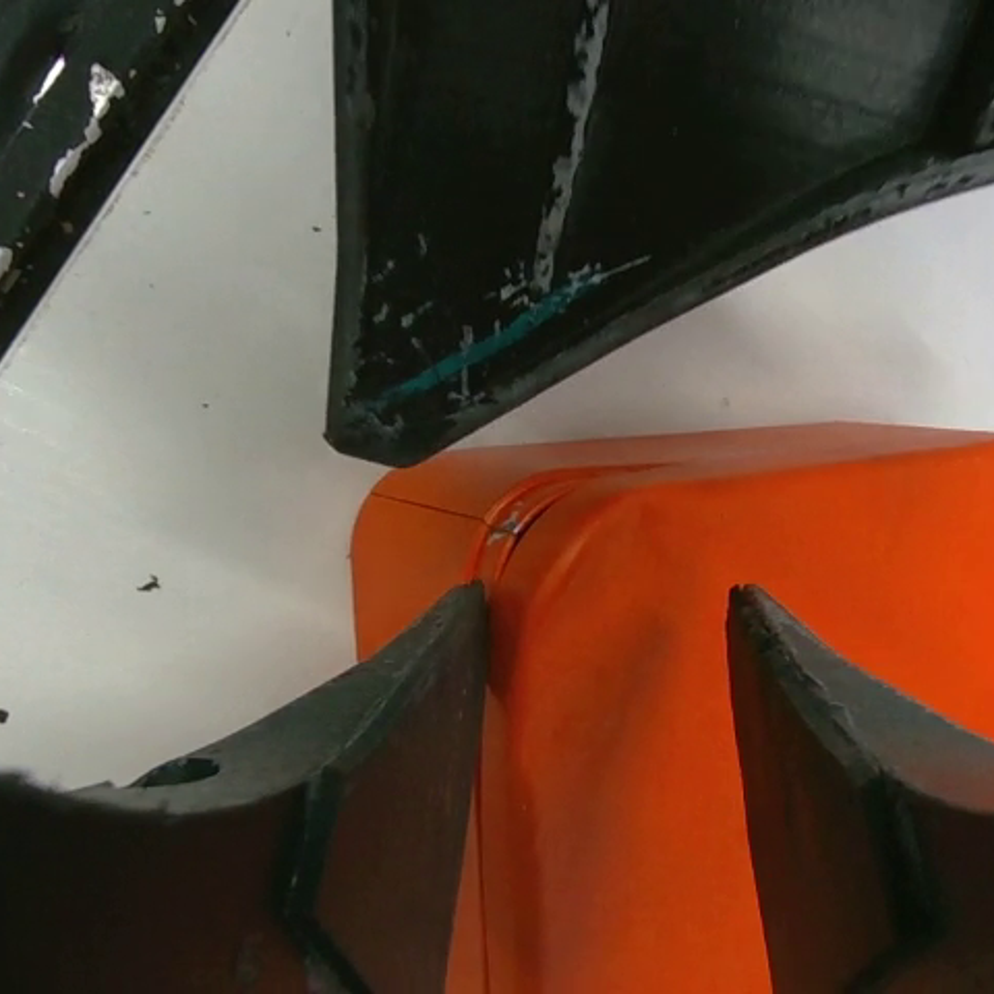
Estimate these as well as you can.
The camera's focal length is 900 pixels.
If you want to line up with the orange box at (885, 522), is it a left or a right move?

Right.

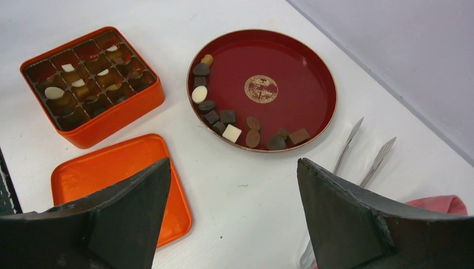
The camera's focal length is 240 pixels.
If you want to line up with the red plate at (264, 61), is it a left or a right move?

Right.

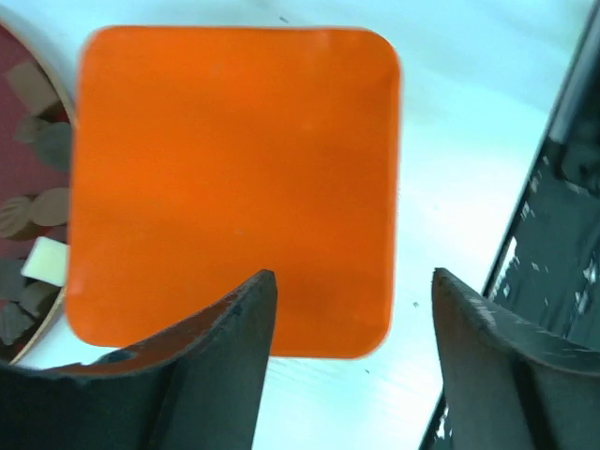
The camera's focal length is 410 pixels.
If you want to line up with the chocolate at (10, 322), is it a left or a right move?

Left.

